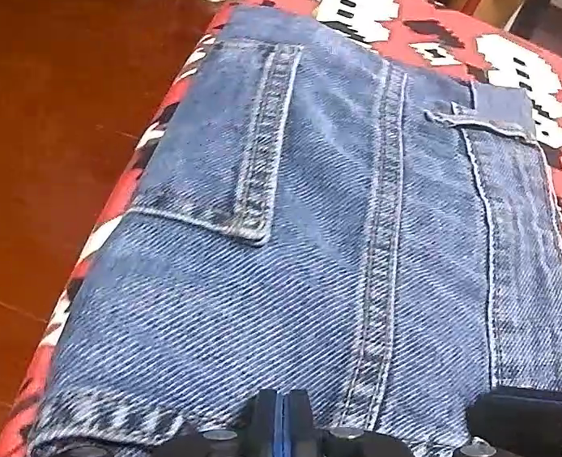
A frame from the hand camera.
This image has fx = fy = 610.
Input: camera to pixel column 370, row 125 distance pls
Roughly is fine.
Output: 248 mm
Input: farther from camera: pixel column 78, row 3 or pixel column 383, row 135?
Output: pixel column 78, row 3
Input: How far does pixel column 78, row 3 sit from pixel column 383, row 135? Roughly is fine.
Output: 1199 mm
Input: How long would a straight line from pixel column 389, row 98 to pixel column 470, row 39 be? Roughly is fine.
Output: 179 mm
Input: How do pixel column 313, row 301 and pixel column 470, row 39 compare, which is closer to the camera?
Output: pixel column 313, row 301
Input: Under 200 mm from the camera, pixel column 389, row 98?
Output: nope
Input: Could you estimate how far pixel column 325, row 192 is from the camera? Roughly is fine.
Output: 212 mm
